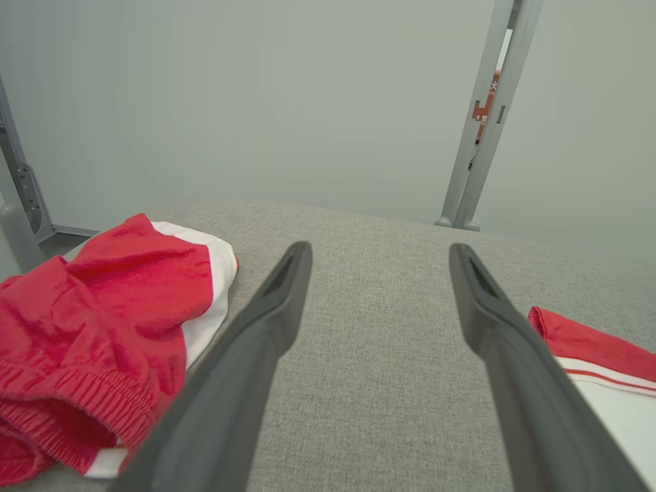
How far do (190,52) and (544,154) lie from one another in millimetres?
736

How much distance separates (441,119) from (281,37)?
342 mm

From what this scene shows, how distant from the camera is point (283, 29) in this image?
1.990 ft

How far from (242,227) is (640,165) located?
0.803m

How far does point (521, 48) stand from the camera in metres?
0.554

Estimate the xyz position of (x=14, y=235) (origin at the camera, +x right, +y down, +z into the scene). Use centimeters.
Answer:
(-56.6, -2.0, 65.0)

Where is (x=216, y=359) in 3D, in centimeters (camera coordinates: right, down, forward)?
(-2.2, 2.2, 7.0)

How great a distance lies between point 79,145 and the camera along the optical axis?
792 millimetres

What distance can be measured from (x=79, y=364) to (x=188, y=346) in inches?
3.03

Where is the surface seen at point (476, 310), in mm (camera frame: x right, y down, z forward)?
(35, 15, 76)

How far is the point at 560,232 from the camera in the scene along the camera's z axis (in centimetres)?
71.8

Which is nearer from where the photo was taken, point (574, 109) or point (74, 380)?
point (74, 380)

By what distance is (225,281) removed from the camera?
265mm

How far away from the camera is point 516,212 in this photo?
2.334 ft

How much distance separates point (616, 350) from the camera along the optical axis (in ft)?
0.721

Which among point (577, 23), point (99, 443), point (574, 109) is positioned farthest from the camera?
point (574, 109)

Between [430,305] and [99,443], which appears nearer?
[99,443]

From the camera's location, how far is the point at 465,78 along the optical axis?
1.950 ft

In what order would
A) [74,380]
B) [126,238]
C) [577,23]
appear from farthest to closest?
1. [577,23]
2. [126,238]
3. [74,380]

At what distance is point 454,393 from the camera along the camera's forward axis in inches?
8.48

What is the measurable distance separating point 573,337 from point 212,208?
405 millimetres

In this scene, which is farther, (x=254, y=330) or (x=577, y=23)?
(x=577, y=23)

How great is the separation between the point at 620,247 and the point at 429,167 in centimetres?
51.5
